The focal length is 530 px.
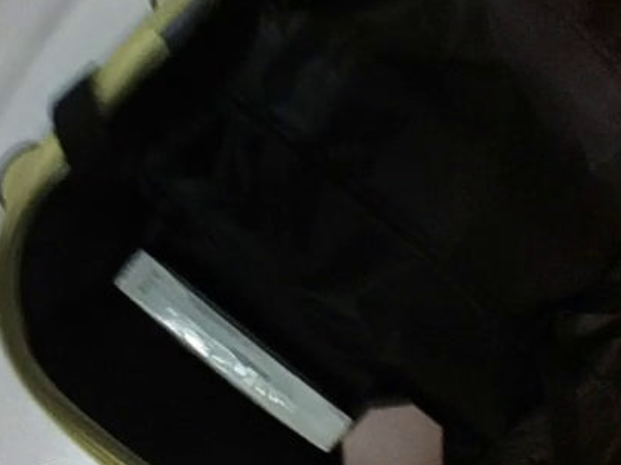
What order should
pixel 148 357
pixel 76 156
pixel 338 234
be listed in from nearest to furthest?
pixel 76 156, pixel 148 357, pixel 338 234

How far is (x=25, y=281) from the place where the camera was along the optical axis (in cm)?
23.3

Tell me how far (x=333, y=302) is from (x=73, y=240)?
6.22 inches

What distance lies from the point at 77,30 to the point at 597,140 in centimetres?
38.2

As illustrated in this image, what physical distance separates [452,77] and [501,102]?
0.038 m

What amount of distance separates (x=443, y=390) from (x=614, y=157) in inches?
8.11

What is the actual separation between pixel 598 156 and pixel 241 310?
0.271 meters

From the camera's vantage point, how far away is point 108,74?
0.227m

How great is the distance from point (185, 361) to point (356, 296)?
11.1 centimetres

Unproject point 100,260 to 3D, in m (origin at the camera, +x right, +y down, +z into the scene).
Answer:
(-0.118, 0.016, 0.283)

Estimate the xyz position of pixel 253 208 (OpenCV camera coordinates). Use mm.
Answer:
(-35, -15, 326)

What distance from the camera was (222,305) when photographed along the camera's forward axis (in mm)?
320

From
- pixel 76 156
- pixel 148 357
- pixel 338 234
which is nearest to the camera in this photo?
pixel 76 156

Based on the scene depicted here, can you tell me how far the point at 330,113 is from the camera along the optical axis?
1.104 ft

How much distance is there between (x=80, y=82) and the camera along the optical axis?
0.224 m

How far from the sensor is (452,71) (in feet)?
1.119

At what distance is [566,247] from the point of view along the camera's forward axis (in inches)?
13.40

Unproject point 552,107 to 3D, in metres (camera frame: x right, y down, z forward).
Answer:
(0.171, -0.088, 0.340)

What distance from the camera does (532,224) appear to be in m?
0.341

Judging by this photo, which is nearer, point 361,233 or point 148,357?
point 148,357

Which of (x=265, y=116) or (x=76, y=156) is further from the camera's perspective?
(x=265, y=116)

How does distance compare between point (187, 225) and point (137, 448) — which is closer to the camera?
point (137, 448)

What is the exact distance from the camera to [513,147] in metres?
0.342
